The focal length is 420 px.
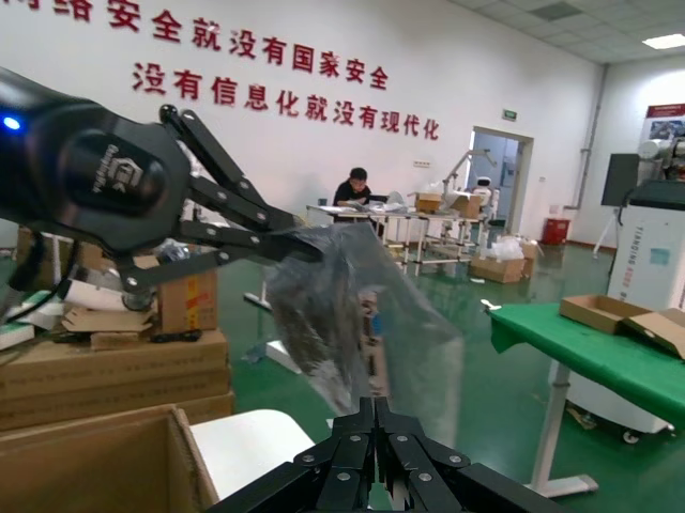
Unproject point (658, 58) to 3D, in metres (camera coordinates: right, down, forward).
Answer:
(5.885, -3.773, 7.776)

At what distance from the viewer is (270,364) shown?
244.2cm

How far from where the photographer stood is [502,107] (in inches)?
297.51

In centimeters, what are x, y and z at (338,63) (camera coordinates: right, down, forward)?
(-8.5, -272.0, 580.1)

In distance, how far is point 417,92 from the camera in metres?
6.566

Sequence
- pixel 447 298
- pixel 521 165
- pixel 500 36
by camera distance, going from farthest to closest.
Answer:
pixel 521 165 > pixel 500 36 > pixel 447 298

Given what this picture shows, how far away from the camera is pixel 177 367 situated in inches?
65.62

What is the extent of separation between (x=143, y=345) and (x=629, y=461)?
2106mm

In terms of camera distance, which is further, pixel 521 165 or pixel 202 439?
pixel 521 165

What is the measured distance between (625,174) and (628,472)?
817.3 centimetres

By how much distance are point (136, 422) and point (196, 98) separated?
17.355ft

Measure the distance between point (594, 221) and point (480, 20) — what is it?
4.831 m

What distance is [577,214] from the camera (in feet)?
30.006

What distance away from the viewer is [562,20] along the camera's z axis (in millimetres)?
6751

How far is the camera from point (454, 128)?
7109 mm

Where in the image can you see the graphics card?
(359, 326)

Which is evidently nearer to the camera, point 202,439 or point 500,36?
point 202,439

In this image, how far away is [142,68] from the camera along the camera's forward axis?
464.7cm
